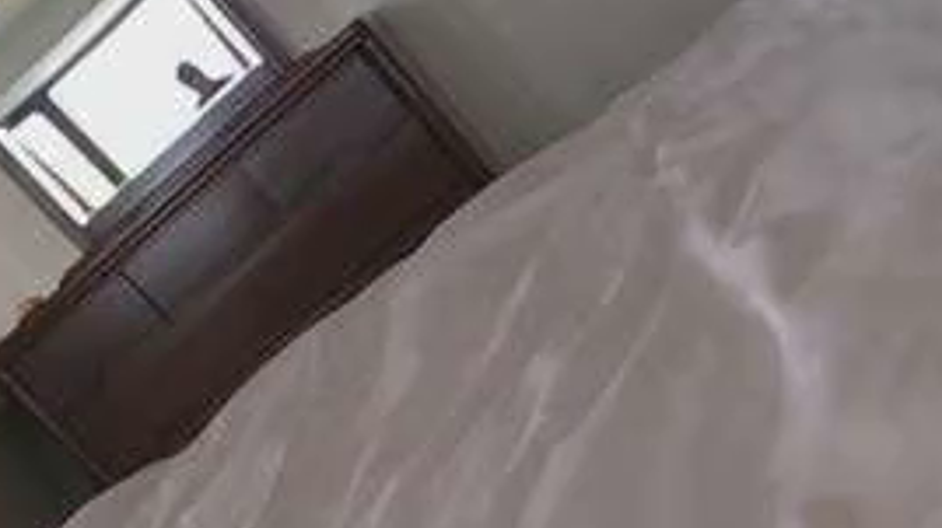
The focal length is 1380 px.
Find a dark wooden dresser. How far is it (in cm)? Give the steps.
Position in the image: (337, 173)
Endpoints: (50, 430), (422, 95)
Size in pixels = √((422 - 50)² + (430 - 95)²) = 501 px
Real size ≈ 111.4 cm
Distance from the camera = focal length · real size / size in pixels = 1380 · 111.4 / 501 = 306.9 cm
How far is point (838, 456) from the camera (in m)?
0.479
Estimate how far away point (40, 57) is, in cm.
320.4
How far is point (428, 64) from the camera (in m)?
3.299
